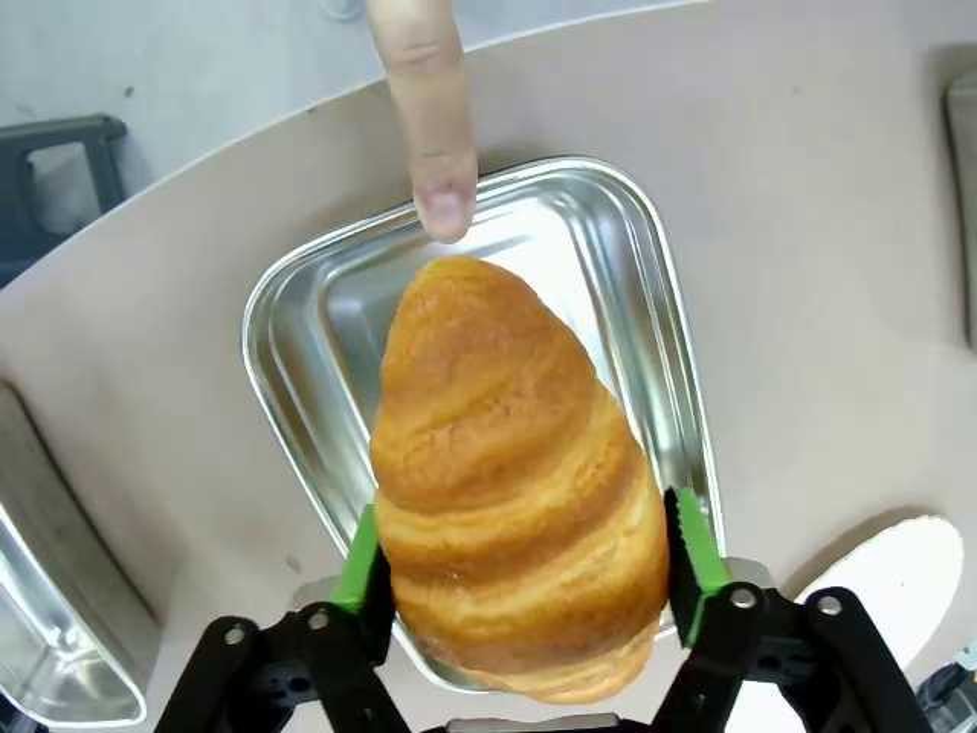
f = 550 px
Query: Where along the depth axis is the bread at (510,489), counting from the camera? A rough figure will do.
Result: 0.10 m
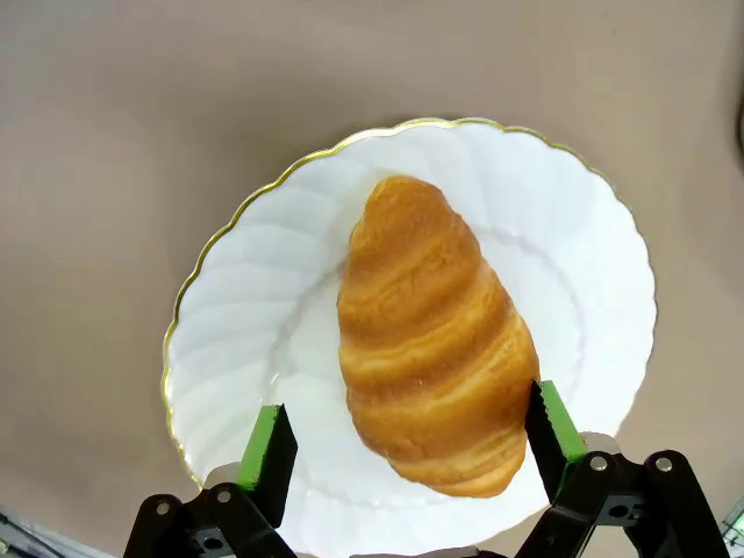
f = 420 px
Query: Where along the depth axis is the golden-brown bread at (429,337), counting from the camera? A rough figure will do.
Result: 0.13 m
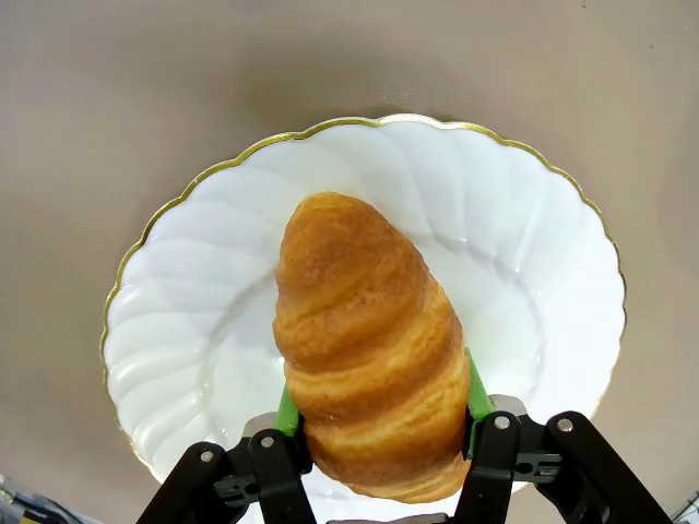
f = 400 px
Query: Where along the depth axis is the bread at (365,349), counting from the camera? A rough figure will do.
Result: 0.10 m
